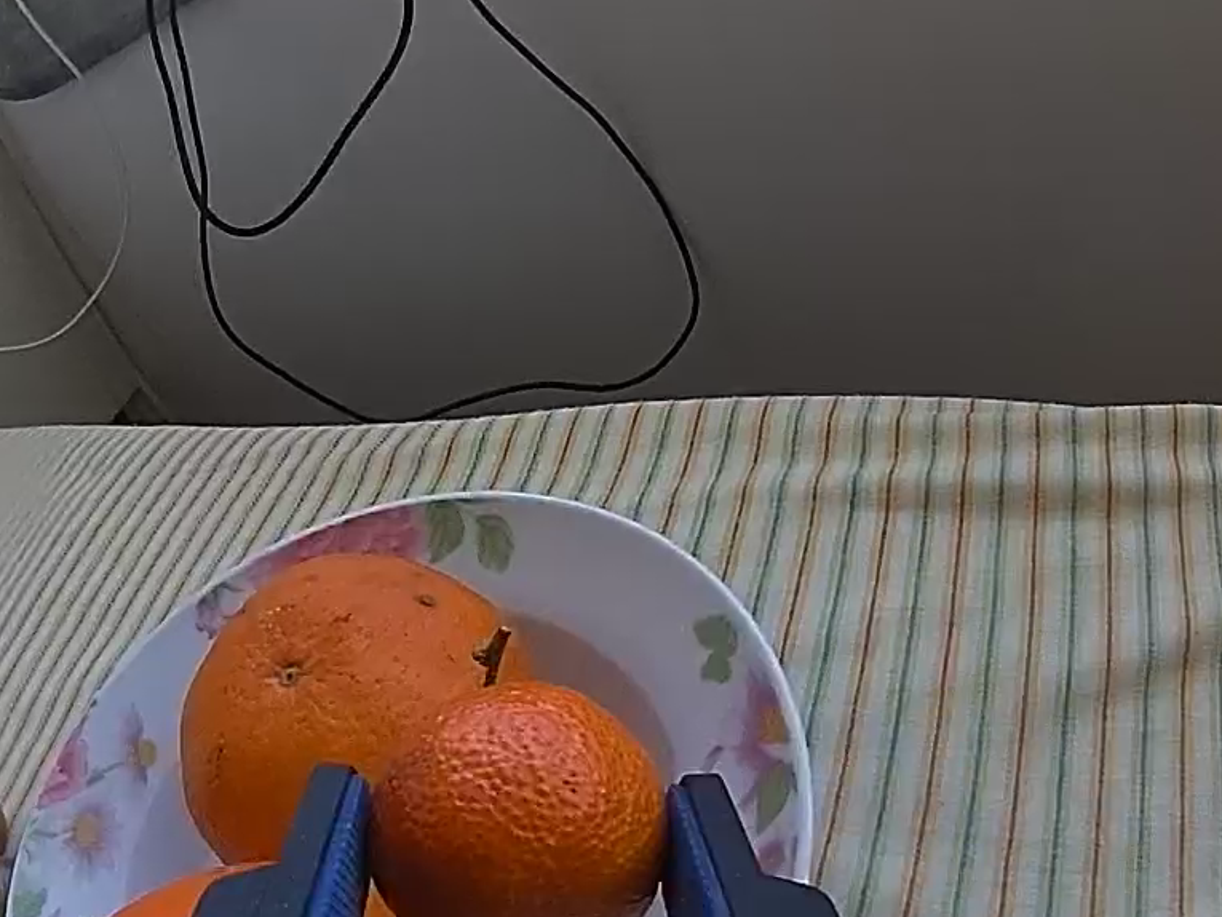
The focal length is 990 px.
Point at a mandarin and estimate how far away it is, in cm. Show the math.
Location: (519, 828)
Opposite edges: (373, 829), (664, 824)
Size in the image = √((664 − 373)² + (829 − 824)²) = 291 px
Physical size ≈ 3.3 cm
Distance = focal length × physical size ÷ size in the image = 990 × 3.3 ÷ 291 = 11.2 cm
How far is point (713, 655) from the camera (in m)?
0.189
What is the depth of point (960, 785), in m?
0.179
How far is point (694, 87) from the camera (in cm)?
38.7
